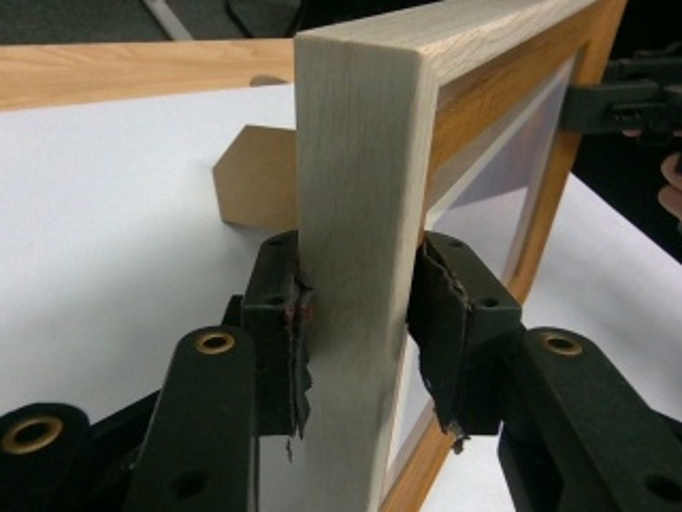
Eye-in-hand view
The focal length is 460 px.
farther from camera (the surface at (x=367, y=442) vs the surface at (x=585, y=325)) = surface at (x=585, y=325)
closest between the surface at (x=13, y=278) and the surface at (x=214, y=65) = surface at (x=13, y=278)
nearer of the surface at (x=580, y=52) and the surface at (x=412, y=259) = surface at (x=412, y=259)
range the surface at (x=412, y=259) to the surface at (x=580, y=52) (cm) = 20.7
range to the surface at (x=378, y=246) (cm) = 8.4
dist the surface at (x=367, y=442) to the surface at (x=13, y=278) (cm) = 19.0
